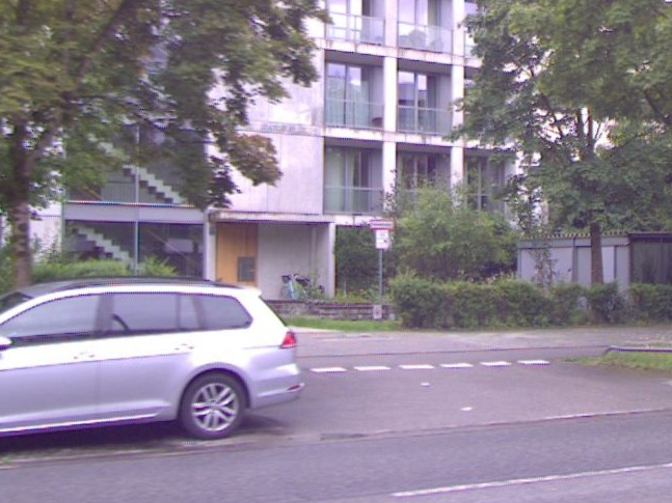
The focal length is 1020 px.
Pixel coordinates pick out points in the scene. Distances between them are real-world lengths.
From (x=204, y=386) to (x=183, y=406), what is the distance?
28 centimetres

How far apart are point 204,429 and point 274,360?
955mm

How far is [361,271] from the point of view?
3579 cm

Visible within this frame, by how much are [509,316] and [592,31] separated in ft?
27.9

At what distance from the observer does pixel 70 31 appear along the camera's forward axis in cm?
1259

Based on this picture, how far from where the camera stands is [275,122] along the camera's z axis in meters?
36.6

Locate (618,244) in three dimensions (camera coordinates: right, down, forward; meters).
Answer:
(8.78, -0.23, 30.93)

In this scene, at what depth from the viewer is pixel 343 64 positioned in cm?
3889

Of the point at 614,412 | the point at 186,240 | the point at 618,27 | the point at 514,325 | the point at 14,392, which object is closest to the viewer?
the point at 14,392

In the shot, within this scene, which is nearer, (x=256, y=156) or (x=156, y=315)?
(x=156, y=315)

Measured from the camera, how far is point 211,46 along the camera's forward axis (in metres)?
11.0

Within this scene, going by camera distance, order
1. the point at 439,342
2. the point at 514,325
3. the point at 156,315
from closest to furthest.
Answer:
the point at 156,315
the point at 439,342
the point at 514,325

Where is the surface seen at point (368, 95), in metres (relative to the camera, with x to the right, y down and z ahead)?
(1.26, -5.58, 38.08)

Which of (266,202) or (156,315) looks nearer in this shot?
(156,315)

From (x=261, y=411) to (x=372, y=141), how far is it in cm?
2898

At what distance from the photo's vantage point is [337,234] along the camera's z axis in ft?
117

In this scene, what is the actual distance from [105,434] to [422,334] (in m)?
9.70

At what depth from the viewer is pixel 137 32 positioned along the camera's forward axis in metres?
14.1

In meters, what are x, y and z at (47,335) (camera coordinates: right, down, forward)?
(-2.55, 0.72, 9.46)

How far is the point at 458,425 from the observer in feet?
32.9

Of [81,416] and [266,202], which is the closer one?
[81,416]

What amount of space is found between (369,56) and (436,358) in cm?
2533

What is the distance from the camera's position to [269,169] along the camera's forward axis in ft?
43.4
